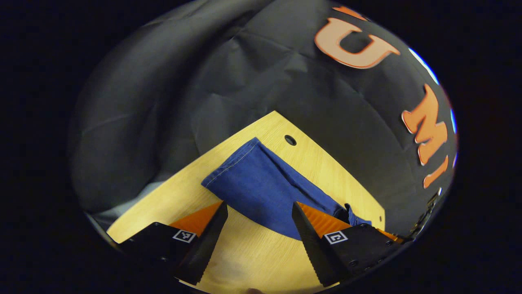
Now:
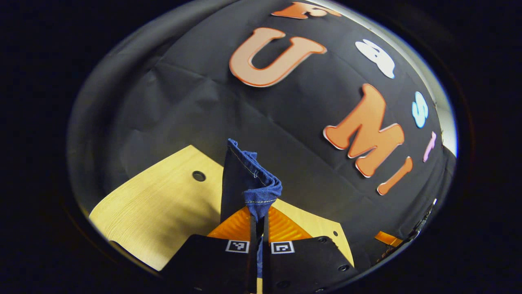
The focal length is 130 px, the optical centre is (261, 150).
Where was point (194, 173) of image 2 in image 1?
[285, 137]
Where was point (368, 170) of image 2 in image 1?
[424, 158]
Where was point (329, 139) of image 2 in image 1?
[405, 121]
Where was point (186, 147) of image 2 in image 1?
[271, 112]
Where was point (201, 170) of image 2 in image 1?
[290, 134]
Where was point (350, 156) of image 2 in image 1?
[416, 140]
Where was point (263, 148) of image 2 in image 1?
[352, 117]
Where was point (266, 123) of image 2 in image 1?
[358, 94]
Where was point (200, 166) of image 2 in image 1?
[289, 131]
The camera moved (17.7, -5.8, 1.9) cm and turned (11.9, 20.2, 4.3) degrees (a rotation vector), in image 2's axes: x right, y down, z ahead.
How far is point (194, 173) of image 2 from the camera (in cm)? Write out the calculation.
Same point in image 1: (285, 137)
Lens distortion: too large to triangulate
Depth ~ 47.2 cm
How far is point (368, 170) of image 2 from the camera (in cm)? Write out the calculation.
Same point in image 1: (424, 158)
Lens distortion: too large to triangulate
Depth ~ 47.1 cm
